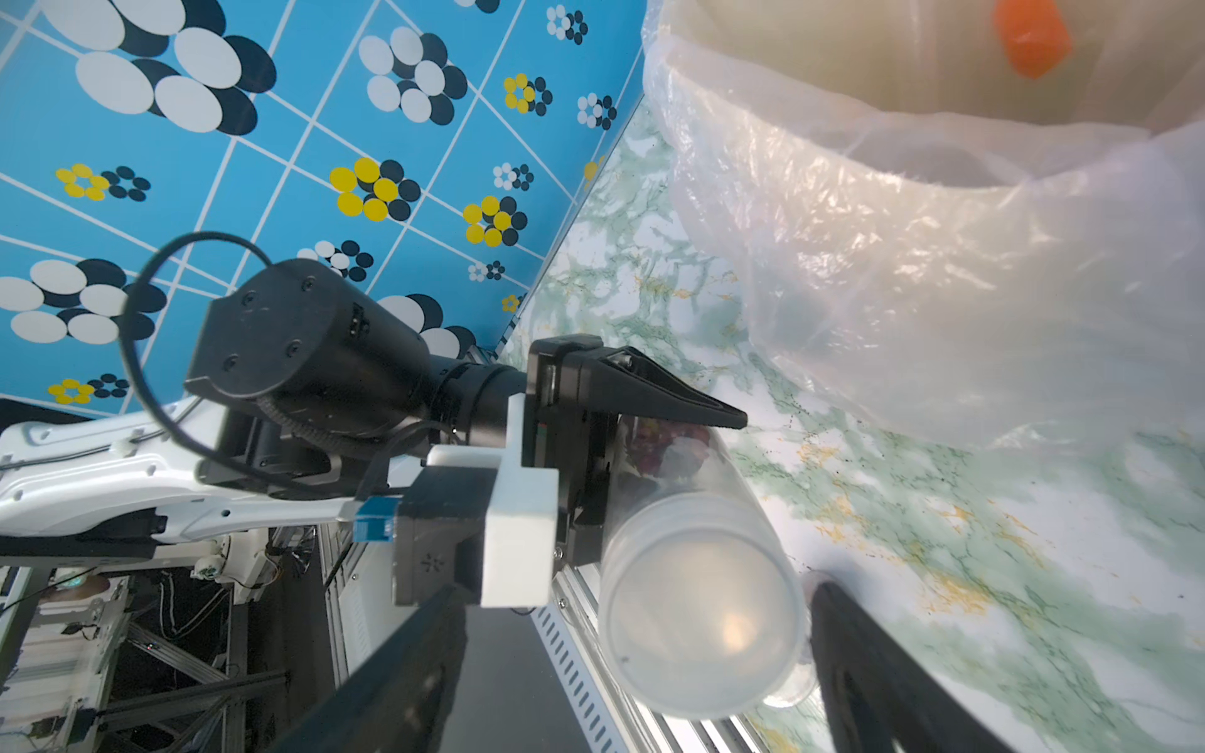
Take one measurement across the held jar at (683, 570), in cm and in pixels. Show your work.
Actual span ~ 4.8 cm
Edge pixels: (601, 563), (799, 582)
Span in pixels = sqrt((799 - 601)**2 + (582 - 563)**2) = 199 px
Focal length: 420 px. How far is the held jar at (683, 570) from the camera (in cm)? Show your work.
Distance from the camera = focal length * actual span / span in pixels = 420 * 4.8 / 199 = 10.1 cm
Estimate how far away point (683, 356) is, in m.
0.45
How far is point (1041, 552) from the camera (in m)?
0.26
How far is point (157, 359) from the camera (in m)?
0.51
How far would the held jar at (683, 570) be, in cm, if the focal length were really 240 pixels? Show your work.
Distance from the camera = focal length * actual span / span in pixels = 240 * 4.8 / 199 = 5.8 cm
